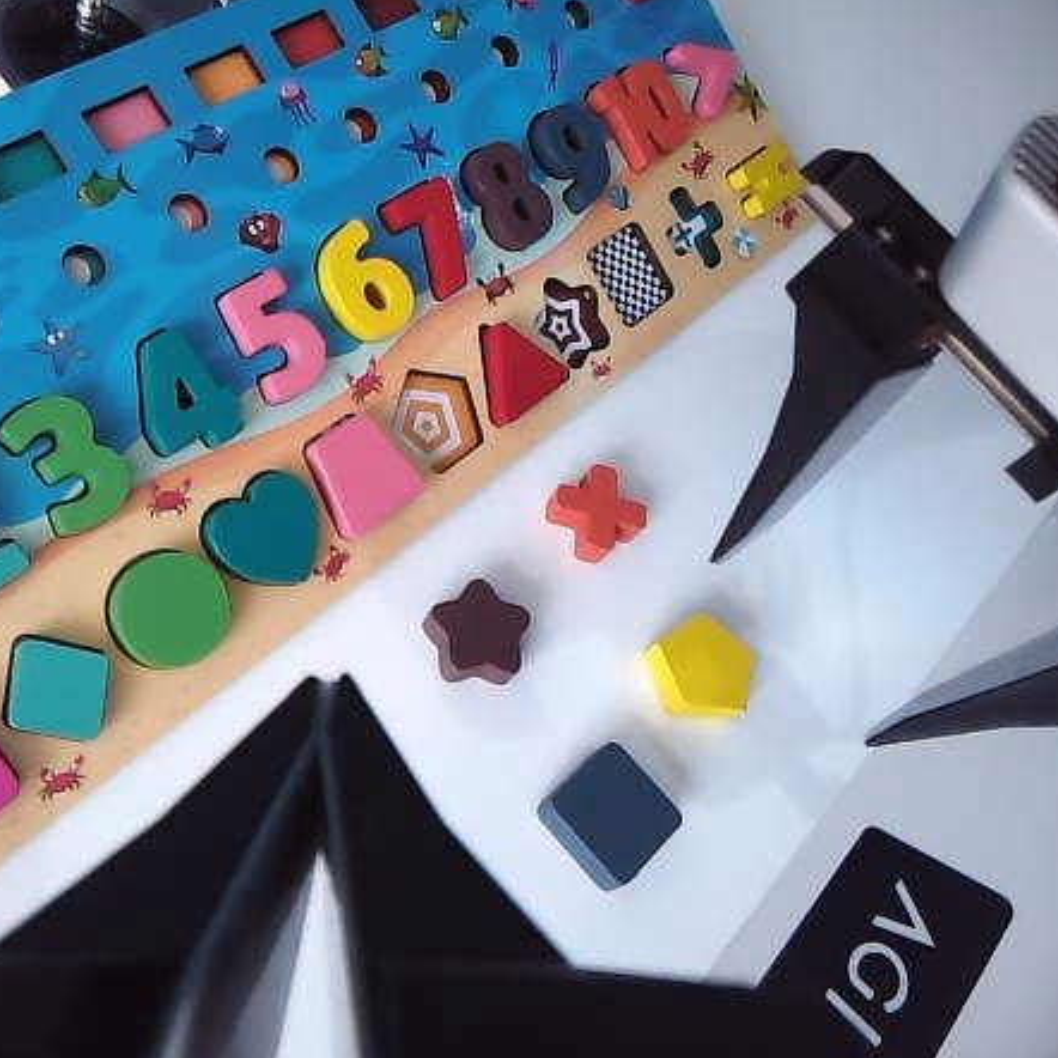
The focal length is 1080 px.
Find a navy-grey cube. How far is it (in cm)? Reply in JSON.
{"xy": [609, 812], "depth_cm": 34.0}
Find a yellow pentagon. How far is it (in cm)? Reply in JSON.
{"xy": [697, 664], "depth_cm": 36.7}
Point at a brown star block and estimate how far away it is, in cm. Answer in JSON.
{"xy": [475, 633], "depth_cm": 34.8}
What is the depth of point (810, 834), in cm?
37.7
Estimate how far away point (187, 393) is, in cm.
32.8
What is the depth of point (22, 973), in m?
0.063
